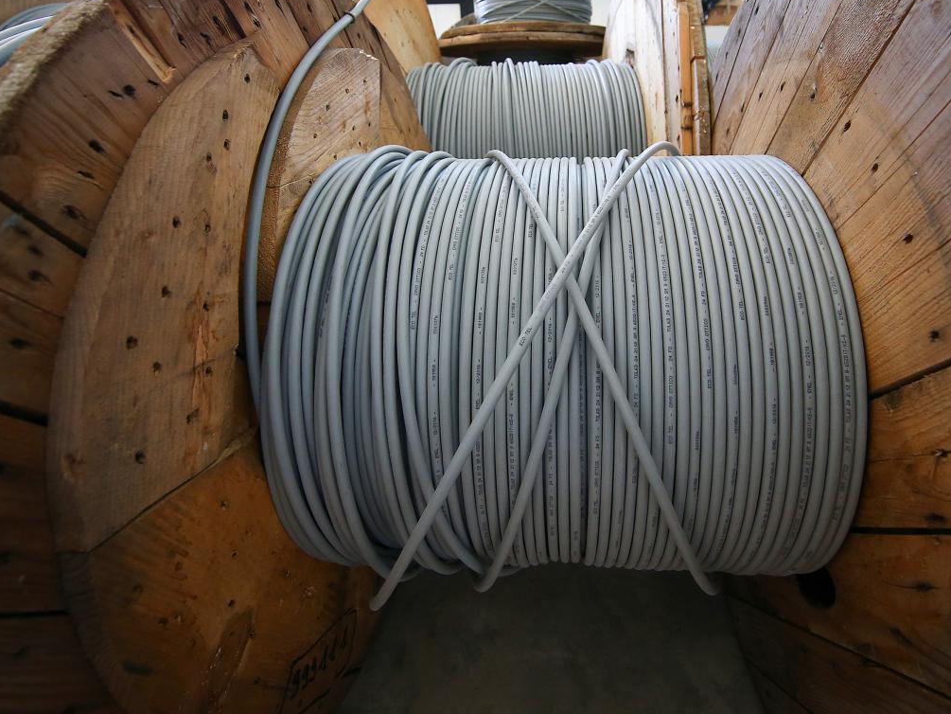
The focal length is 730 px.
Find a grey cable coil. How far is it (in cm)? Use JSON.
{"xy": [622, 420], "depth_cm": 66.9}
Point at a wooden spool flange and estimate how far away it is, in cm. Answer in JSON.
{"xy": [663, 45], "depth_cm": 127.9}
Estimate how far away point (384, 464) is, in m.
0.66
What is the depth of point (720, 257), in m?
0.71
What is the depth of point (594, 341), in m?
0.66
